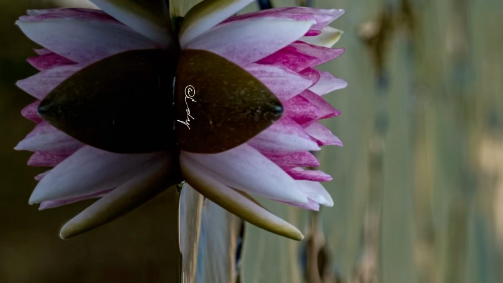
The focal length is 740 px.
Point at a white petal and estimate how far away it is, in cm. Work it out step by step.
Pixel: (84, 37)
Edge pixels: (22, 30), (160, 46)
Apparent span = √((160 − 22)² + (46 − 30)²) = 139 px
Actual span ≈ 4.5 cm
Distance from the camera = focal length × actual span ÷ apparent span = 740 × 4.5 ÷ 139 = 24.0 cm
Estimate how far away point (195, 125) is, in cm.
23.2
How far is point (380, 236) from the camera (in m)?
0.223
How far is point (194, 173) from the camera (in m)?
0.243
